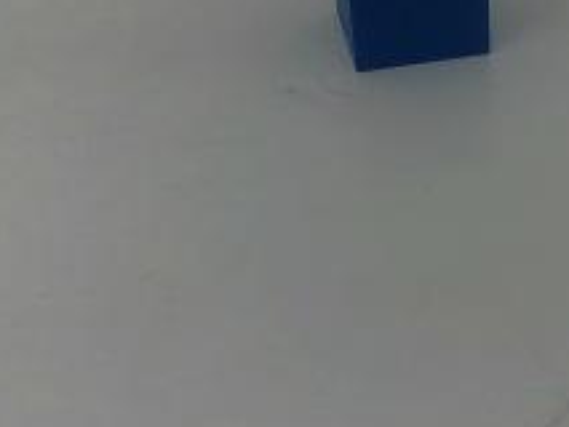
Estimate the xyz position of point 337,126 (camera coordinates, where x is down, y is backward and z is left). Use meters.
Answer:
(-0.030, -0.420, -0.018)

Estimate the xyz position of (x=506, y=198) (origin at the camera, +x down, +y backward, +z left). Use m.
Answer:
(-0.005, -0.376, -0.070)

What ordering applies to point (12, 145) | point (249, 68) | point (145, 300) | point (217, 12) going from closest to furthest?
1. point (145, 300)
2. point (12, 145)
3. point (249, 68)
4. point (217, 12)

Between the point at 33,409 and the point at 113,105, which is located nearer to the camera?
the point at 33,409

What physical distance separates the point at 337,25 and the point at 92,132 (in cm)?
10.9

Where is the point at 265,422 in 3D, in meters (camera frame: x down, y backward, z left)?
(0.054, -0.312, 0.005)

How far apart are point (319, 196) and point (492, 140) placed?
64mm

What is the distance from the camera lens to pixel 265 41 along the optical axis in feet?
1.56

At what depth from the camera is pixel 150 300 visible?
0.36m

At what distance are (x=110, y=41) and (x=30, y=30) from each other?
3.7 centimetres

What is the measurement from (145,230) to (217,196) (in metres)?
0.03

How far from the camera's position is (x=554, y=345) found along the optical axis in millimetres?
319

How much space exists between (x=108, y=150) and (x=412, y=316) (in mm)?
138

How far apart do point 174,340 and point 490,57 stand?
0.18 metres

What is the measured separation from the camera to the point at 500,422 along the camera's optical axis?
0.985 feet

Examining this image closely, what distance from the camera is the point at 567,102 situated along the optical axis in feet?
1.36

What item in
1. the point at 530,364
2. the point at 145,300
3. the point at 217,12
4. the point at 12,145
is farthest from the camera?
the point at 217,12

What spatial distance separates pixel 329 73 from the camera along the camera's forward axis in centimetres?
45.1

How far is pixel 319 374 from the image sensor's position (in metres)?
0.32

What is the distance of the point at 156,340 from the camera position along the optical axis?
34.3cm

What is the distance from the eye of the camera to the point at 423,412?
0.31 metres

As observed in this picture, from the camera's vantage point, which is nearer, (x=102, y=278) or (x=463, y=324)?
(x=463, y=324)

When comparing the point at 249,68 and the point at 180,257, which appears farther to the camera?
the point at 249,68
